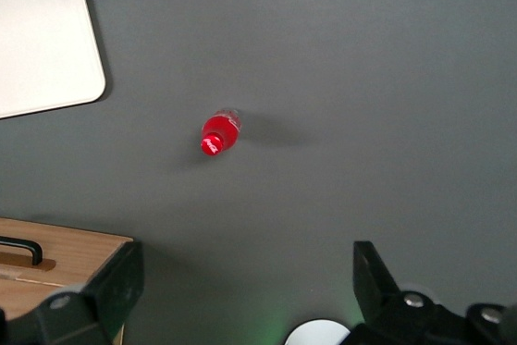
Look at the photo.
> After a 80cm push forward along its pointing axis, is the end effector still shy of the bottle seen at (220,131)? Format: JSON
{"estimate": false}
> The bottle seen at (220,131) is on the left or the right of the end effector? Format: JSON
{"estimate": "left"}
